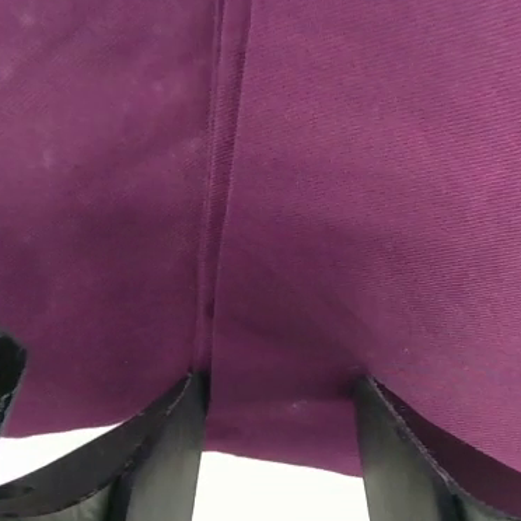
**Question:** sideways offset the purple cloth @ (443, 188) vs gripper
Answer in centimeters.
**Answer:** Right: 3.5 cm.

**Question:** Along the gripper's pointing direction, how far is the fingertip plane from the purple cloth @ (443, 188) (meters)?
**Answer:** Roughly 0.014 m.

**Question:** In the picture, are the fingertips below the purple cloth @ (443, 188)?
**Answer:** Yes.

